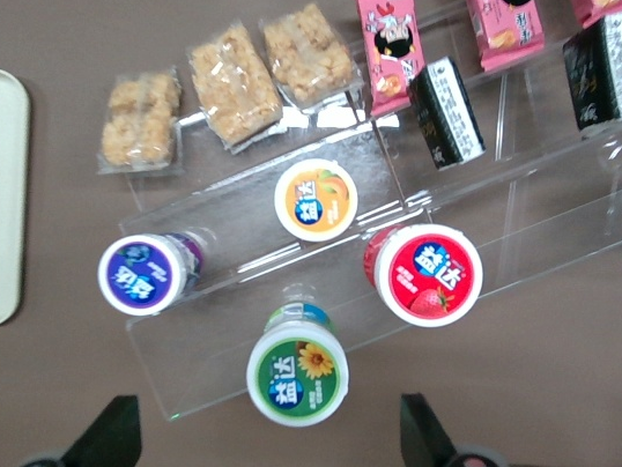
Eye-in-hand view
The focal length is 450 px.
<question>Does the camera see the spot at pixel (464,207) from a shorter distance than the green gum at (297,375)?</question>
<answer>Nope.</answer>
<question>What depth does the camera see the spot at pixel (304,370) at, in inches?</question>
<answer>Roughly 9.2 inches.</answer>
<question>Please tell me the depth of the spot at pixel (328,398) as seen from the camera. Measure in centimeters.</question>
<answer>Roughly 23.5 centimeters.</answer>
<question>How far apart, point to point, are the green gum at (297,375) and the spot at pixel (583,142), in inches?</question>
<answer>Roughly 15.6 inches.</answer>
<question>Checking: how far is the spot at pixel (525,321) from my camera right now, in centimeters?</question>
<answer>Roughly 47.0 centimeters.</answer>
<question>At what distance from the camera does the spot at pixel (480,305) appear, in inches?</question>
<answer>Roughly 18.5 inches.</answer>
